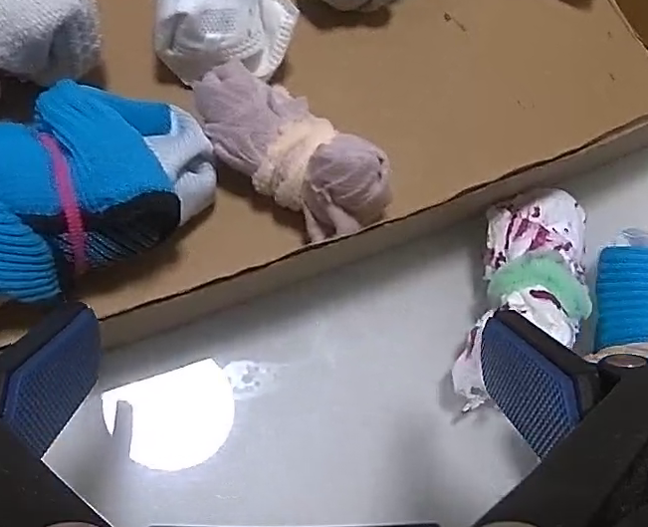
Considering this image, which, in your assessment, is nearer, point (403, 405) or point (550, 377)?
point (550, 377)

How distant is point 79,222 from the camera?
185 mm

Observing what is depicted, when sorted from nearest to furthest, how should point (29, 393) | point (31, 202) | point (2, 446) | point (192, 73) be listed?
point (2, 446) < point (29, 393) < point (31, 202) < point (192, 73)

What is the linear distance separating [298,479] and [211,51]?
13.2 centimetres

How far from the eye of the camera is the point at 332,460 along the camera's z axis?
0.707ft

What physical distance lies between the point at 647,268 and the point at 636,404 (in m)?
0.141

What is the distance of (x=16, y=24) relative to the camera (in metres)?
0.190

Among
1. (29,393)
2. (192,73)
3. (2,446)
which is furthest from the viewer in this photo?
(192,73)

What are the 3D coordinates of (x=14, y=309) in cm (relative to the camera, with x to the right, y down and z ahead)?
(-8.9, 1.5, 20.3)

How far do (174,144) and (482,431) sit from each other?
126mm

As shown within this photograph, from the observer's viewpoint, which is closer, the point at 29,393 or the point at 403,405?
the point at 29,393

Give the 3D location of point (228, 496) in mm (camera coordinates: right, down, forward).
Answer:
(-27, 68, 208)

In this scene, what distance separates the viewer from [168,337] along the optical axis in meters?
0.220

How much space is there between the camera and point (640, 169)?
271mm

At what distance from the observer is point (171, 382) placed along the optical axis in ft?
0.709

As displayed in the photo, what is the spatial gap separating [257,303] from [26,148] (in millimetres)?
84

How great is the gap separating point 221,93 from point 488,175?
0.323 feet

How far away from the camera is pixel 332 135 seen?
21.6 centimetres

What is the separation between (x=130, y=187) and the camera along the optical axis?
184mm

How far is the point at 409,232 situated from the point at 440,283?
2.5 cm

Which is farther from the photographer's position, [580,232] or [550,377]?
[580,232]

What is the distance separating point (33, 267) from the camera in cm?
18.1

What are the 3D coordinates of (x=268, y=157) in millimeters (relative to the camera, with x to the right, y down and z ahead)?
(-16, -30, 214)
